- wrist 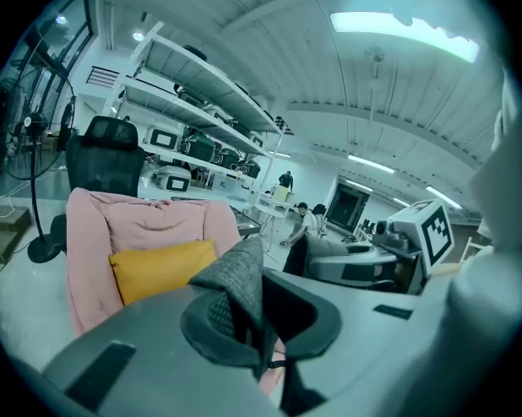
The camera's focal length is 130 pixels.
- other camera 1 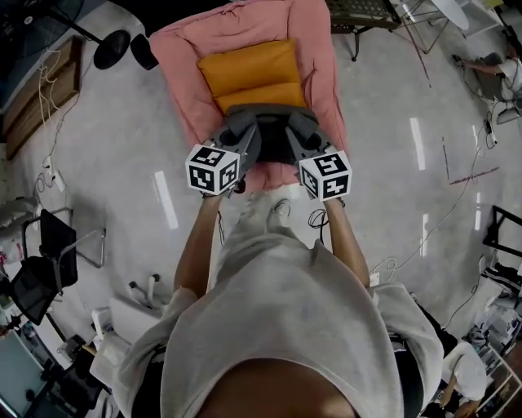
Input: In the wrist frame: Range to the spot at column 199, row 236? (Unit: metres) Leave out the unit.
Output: 0.5
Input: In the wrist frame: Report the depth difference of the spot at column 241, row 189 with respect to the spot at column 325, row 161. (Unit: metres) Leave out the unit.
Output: -2.5
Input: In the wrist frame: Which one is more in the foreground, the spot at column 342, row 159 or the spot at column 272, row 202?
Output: spot at column 272, row 202
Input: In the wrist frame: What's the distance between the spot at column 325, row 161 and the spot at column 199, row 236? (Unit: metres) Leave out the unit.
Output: 5.2
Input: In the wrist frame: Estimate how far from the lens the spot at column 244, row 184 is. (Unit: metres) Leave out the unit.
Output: 1.9
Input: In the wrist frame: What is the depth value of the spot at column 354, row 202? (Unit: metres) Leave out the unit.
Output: 4.6
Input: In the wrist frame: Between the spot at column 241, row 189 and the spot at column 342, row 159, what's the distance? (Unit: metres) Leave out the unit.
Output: 3.8
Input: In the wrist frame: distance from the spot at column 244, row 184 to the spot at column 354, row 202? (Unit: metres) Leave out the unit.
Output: 4.9
